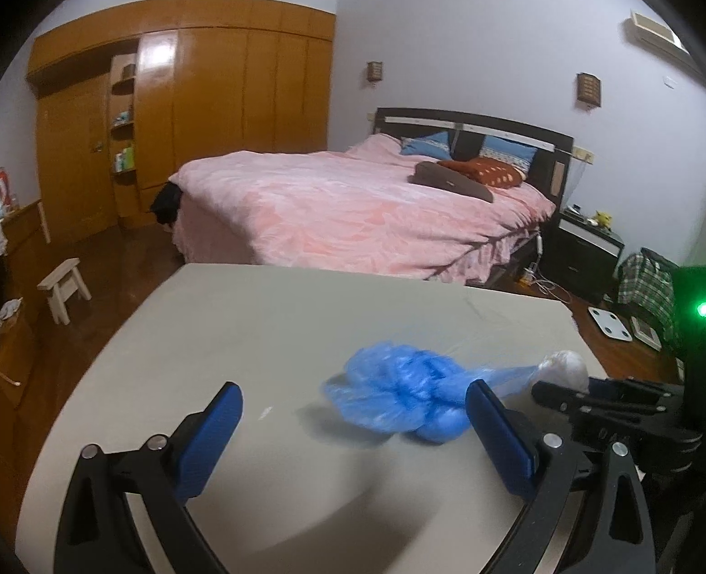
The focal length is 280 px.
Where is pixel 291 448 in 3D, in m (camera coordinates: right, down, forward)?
(-0.040, 0.105, 0.157)

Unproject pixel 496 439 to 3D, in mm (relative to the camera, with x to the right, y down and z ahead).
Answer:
(48, 50, 74)

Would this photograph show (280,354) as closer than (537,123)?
Yes

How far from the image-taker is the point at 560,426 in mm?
163

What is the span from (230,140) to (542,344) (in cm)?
303.9

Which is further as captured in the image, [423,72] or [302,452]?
[423,72]

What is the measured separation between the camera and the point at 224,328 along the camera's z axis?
0.832 feet

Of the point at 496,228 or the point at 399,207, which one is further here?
the point at 496,228

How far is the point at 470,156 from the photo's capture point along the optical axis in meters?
1.868

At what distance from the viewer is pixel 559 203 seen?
1540mm

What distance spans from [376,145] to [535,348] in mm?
2319

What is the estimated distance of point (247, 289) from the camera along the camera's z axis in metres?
0.316

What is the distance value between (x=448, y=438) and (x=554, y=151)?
218.3 cm

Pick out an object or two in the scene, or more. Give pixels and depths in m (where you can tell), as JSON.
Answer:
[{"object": "dark nightstand", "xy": [590, 253], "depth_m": 1.241}, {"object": "pink cover", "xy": [354, 207], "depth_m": 0.571}, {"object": "small wooden stool", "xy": [63, 284]}, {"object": "blue bag", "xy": [399, 393], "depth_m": 0.162}, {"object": "small white scrap", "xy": [265, 412], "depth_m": 0.180}, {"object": "white scale", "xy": [610, 323]}]

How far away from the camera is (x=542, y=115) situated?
1415 mm

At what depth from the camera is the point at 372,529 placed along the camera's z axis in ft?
0.367

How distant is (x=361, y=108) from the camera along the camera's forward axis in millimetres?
2654

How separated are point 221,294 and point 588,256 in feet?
6.183
